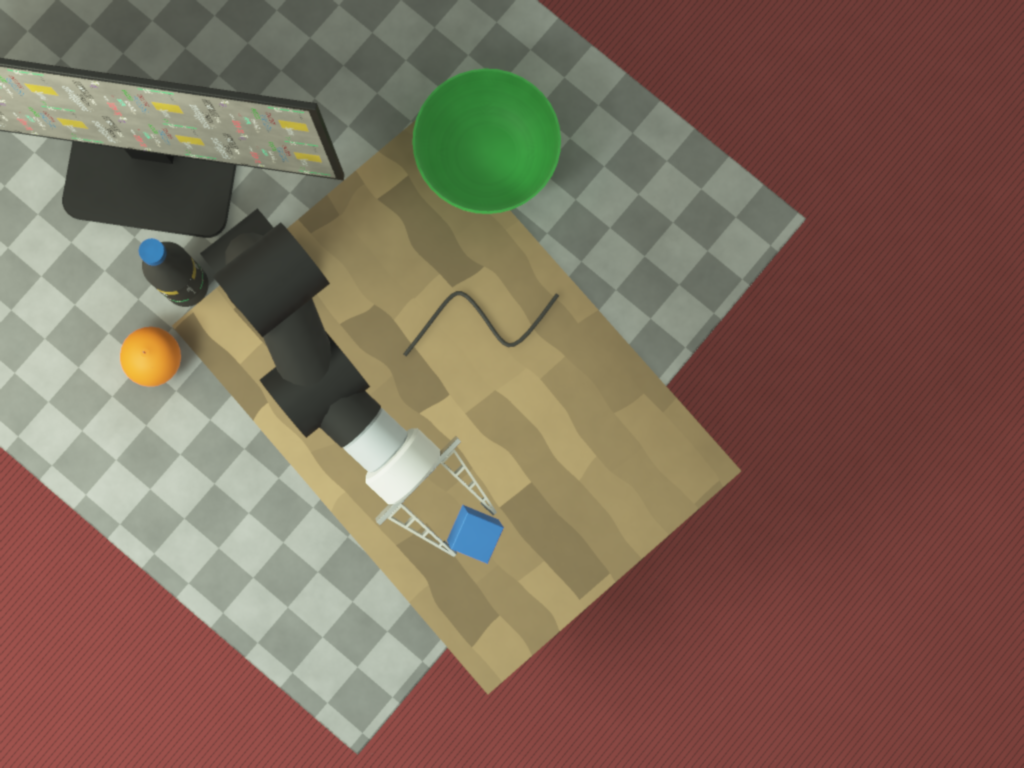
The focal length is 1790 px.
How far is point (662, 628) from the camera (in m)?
2.911
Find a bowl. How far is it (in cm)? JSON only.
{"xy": [486, 141], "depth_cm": 238.5}
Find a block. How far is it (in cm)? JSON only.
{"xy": [475, 534], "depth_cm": 198.4}
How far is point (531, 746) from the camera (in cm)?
288.8
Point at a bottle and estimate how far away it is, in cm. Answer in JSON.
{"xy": [173, 272], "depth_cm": 220.0}
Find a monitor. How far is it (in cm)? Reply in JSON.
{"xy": [160, 143], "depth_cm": 222.1}
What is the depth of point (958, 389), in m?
2.958
